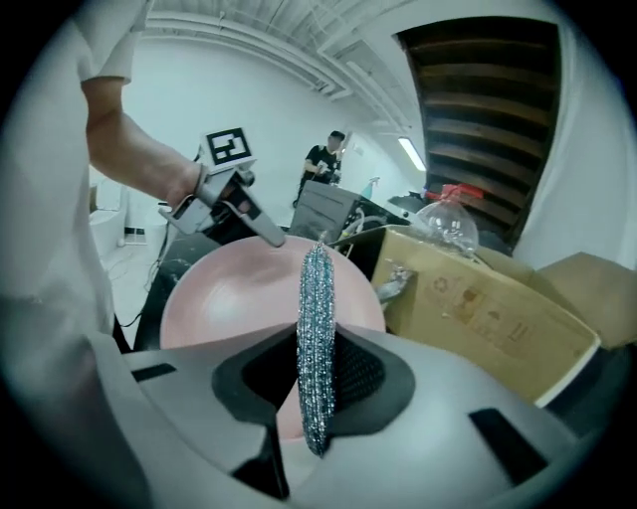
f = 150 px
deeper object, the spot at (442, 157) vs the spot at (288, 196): The spot at (288, 196)
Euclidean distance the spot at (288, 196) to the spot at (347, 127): 1.5 m
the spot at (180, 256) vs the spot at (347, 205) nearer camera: The spot at (180, 256)
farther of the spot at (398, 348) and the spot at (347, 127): The spot at (347, 127)
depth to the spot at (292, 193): 2.2 m
